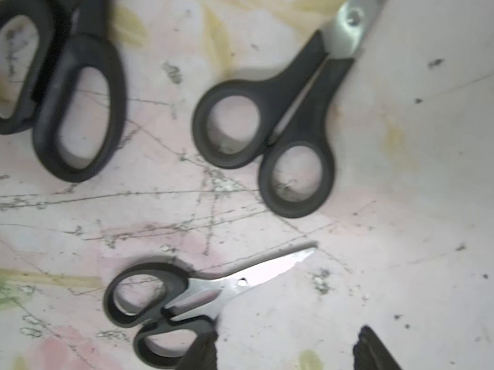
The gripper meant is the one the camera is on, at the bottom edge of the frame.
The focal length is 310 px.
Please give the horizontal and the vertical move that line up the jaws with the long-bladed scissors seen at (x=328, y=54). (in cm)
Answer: 1.6 centimetres right, 7.2 centimetres up
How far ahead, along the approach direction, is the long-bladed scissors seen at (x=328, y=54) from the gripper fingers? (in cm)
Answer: 5.9 centimetres
